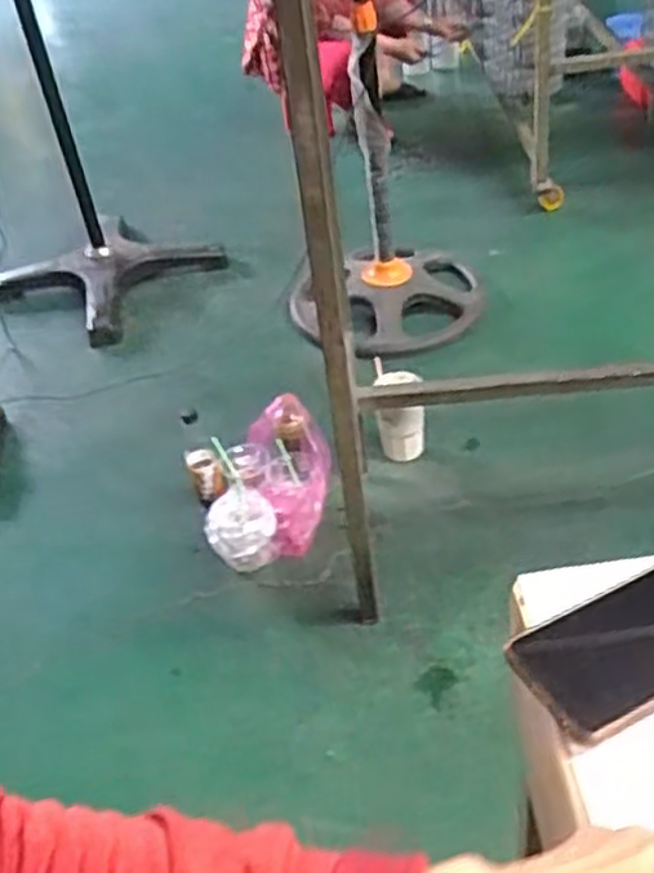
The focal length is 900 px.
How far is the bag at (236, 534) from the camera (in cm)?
163.2
